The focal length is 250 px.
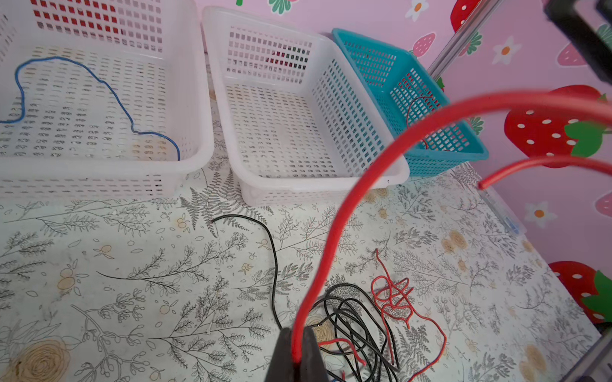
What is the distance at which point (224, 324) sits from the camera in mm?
270

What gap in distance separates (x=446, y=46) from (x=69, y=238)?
97.1 cm

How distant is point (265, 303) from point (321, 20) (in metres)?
0.580

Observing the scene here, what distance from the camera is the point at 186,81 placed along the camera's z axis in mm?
347

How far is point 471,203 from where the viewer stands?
1.969 feet

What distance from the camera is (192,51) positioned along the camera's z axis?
13.31 inches

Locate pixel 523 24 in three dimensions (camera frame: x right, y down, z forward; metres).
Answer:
(0.537, -0.386, 0.652)

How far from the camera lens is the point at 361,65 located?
65.2 cm

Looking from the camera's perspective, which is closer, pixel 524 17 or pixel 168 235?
pixel 168 235

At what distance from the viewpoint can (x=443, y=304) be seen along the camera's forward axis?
0.406 m

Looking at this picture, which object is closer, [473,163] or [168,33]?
[168,33]

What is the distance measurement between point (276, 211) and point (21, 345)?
280 millimetres

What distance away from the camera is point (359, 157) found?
44.4 centimetres

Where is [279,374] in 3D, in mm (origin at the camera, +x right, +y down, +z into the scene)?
(-7, 48, 68)

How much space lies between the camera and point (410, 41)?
73.0 centimetres

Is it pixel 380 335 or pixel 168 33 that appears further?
pixel 168 33

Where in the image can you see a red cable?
(333, 239)

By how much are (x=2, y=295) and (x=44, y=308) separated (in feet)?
0.118
